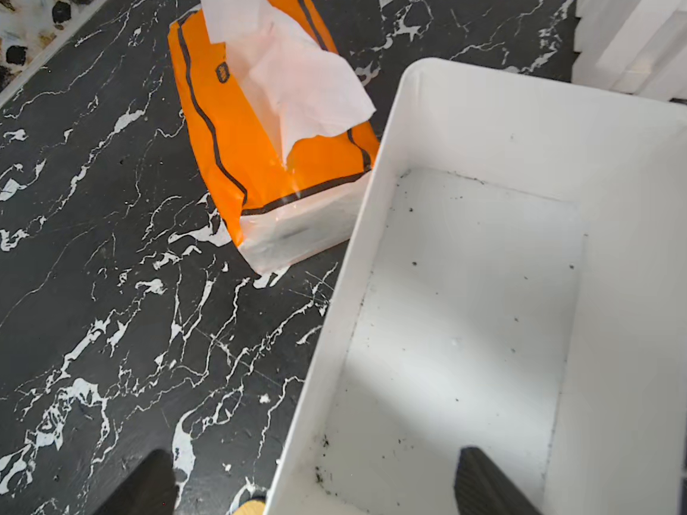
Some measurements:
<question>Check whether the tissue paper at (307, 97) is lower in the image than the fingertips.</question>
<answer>No.</answer>
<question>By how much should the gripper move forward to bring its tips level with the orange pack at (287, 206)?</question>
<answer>Along the gripper's pointing direction, the orange pack at (287, 206) lies ahead of the fingertips by 129 millimetres.</answer>
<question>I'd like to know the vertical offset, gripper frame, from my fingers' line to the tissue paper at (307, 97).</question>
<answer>Measured in the wrist cam image, the tissue paper at (307, 97)'s vertical distance from the end effector's aim line is 57 millimetres up.</answer>
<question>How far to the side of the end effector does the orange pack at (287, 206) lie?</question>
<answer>Relative to the jaws, the side-to-side position of the orange pack at (287, 206) is 17 millimetres left.</answer>
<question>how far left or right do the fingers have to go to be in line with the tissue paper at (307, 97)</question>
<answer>I need to move sideways to line up with the tissue paper at (307, 97), and the move is 7 millimetres left.</answer>
